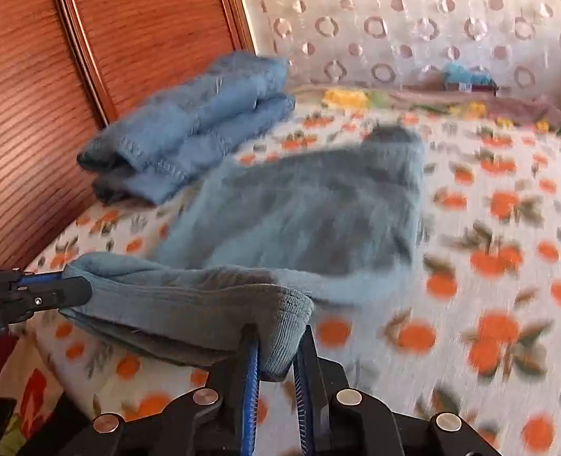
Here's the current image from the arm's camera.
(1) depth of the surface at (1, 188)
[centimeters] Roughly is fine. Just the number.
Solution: 64
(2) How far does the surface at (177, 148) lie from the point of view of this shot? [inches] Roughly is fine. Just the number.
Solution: 16
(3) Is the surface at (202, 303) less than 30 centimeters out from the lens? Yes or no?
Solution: Yes
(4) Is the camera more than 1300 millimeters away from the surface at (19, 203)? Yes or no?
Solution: No
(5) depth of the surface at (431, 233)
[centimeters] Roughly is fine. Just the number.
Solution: 25
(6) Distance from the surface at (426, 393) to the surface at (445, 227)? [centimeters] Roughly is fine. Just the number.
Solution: 14
